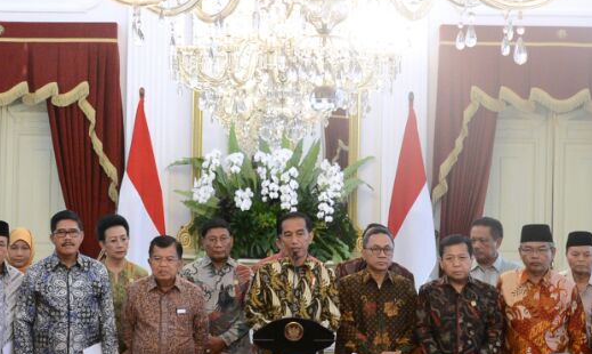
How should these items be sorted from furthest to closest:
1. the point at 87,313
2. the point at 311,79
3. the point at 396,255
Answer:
the point at 396,255 > the point at 311,79 > the point at 87,313

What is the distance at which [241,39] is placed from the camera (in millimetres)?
7452

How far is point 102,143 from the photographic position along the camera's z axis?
1036 centimetres

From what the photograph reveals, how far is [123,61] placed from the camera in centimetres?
1053

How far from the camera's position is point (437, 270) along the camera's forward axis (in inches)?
394

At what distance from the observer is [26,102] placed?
34.0 feet

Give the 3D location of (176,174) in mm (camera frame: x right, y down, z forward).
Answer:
(-930, -24, 10341)

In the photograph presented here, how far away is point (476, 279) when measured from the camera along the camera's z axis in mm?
6210

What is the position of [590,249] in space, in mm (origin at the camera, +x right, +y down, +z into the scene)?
(1301, 326, 6120)

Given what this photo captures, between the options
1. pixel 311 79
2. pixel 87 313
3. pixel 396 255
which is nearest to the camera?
pixel 87 313

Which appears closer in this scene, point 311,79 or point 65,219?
point 65,219

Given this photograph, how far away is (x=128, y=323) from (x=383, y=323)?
114 cm

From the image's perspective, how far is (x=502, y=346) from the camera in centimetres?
597

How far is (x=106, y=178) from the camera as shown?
10.4 metres

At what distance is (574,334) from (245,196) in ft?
13.1

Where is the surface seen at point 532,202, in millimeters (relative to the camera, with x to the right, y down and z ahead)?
(1848, 208, 10808)

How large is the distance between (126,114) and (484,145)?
2793 mm

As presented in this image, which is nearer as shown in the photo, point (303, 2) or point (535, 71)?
point (303, 2)

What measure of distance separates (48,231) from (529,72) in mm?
3973

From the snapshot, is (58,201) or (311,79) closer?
(311,79)

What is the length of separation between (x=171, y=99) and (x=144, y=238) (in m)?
1.24

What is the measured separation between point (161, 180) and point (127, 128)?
508mm

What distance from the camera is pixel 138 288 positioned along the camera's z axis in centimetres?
597
